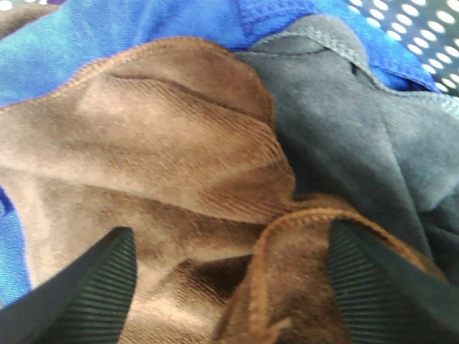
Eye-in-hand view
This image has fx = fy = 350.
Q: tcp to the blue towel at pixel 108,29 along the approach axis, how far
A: 9.0 centimetres
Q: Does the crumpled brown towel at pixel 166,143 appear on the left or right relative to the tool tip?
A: Left
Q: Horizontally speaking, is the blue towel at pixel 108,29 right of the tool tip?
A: No
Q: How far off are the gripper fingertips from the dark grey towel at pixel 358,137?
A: 7.4 centimetres
